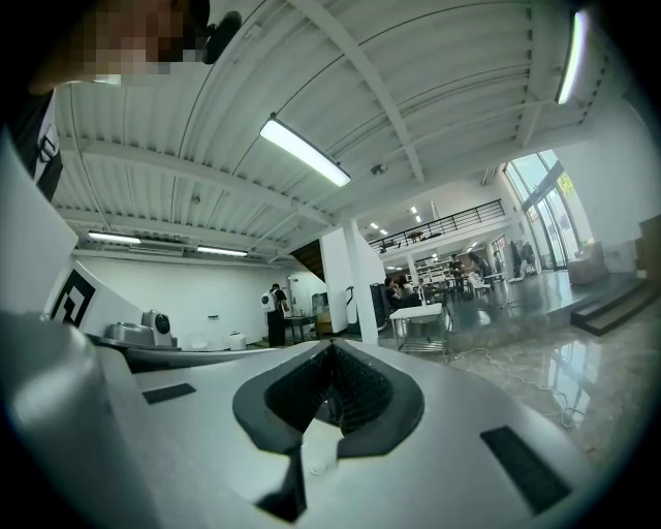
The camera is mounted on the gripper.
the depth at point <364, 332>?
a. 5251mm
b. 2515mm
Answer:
b.
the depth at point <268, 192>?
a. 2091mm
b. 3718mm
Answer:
a.
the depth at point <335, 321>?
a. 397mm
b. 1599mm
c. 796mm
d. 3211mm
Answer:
d.
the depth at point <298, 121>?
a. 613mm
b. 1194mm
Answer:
b.
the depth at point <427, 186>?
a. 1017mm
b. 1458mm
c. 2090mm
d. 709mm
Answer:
c.
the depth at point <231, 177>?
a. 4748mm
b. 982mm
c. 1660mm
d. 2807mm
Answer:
c.
